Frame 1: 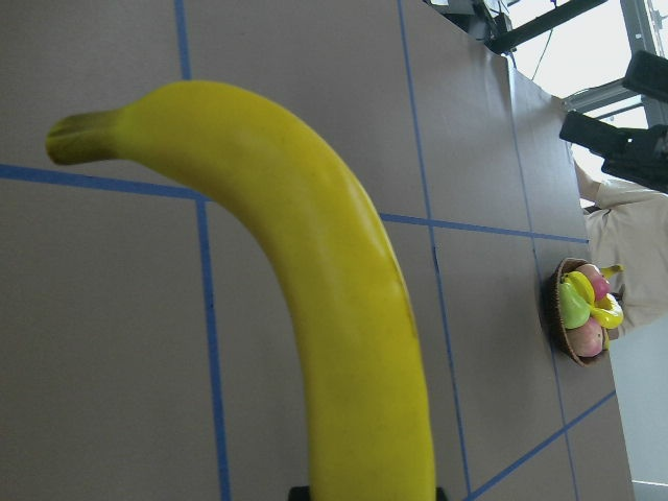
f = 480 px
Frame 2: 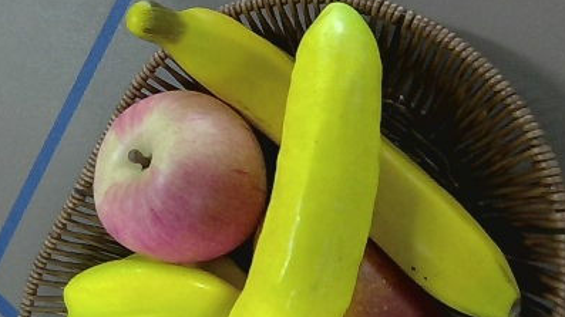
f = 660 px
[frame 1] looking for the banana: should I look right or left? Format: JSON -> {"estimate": "left"}
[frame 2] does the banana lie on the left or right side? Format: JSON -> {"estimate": "right"}
